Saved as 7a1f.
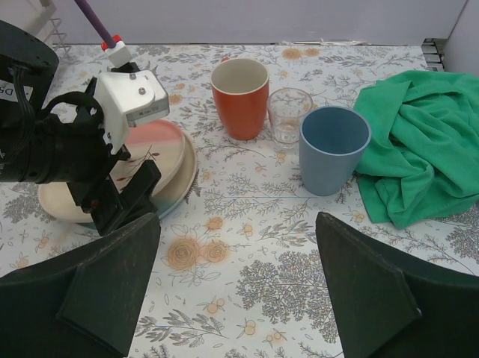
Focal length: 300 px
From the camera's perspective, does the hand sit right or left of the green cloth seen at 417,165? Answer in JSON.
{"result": "left"}
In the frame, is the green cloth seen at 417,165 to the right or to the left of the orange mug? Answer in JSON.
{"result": "right"}
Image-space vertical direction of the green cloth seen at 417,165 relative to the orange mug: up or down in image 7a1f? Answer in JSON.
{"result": "down"}
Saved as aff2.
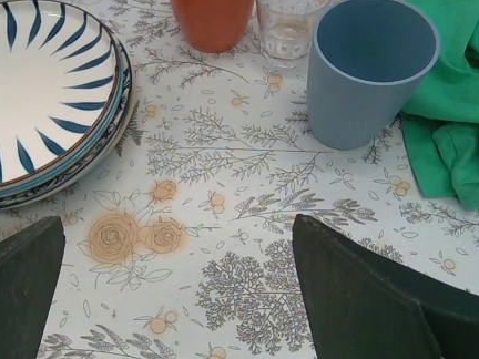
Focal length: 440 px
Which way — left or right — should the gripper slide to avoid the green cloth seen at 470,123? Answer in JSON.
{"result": "left"}
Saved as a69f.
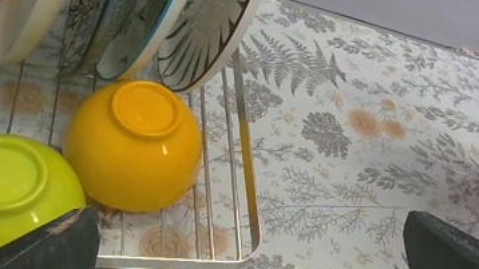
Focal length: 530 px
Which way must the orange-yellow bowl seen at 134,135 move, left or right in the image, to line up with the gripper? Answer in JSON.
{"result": "right"}
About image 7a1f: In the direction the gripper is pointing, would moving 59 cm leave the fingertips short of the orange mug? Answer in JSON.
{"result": false}
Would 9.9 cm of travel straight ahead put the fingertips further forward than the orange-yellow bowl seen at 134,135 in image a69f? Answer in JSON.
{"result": false}
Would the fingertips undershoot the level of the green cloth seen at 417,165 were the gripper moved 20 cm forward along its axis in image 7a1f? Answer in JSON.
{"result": false}
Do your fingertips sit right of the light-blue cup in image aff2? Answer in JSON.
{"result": false}
